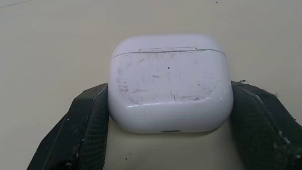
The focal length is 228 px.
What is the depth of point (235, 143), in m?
0.092
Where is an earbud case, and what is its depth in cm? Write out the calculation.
Position in the image: (169, 85)
Opposite edges: (108, 85), (230, 82)
Size in the image = √((230 - 108)² + (85 - 82)²) = 122 px
True size ≈ 4.9 cm
Distance = focal length × true size / size in the image = 228 × 4.9 / 122 = 9.2 cm
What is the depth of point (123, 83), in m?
0.089
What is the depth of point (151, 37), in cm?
10.3
